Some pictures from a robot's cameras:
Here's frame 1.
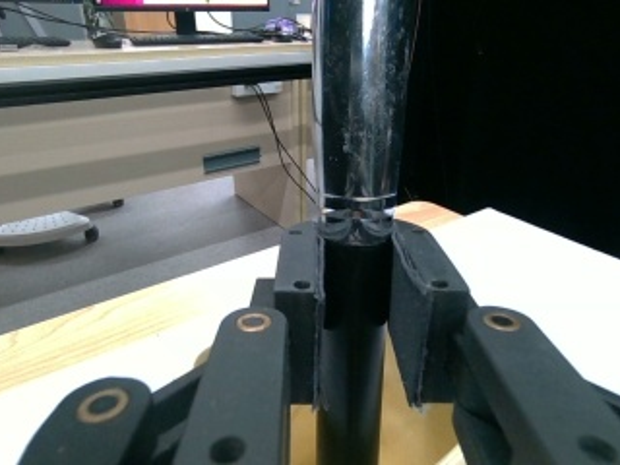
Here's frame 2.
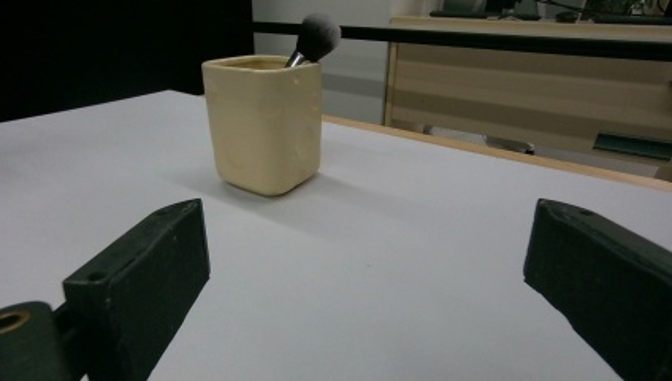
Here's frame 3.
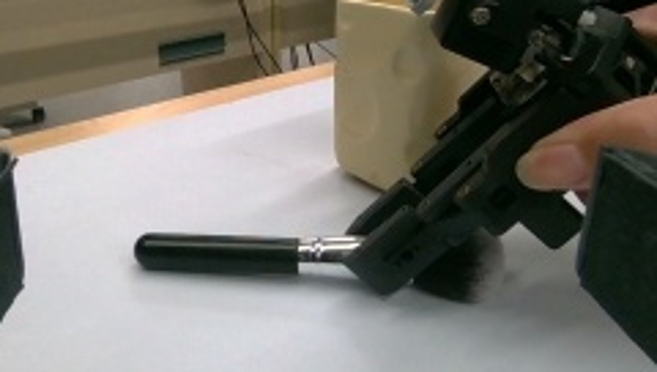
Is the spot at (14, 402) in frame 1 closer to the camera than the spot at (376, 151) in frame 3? yes
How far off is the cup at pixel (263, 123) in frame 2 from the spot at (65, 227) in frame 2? roughly 0.171 m
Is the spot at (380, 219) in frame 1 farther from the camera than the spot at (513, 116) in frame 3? no
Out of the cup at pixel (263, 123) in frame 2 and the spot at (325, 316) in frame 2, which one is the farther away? the cup at pixel (263, 123) in frame 2
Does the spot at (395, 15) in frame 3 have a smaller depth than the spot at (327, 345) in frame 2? no
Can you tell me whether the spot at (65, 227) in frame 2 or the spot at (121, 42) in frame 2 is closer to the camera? the spot at (65, 227) in frame 2
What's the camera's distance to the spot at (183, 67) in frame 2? roughly 1.182 m
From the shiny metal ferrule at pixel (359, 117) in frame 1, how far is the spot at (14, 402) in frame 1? roughly 0.286 m
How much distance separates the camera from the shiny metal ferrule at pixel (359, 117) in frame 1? roughly 0.083 m
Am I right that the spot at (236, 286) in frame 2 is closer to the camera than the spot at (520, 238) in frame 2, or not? yes
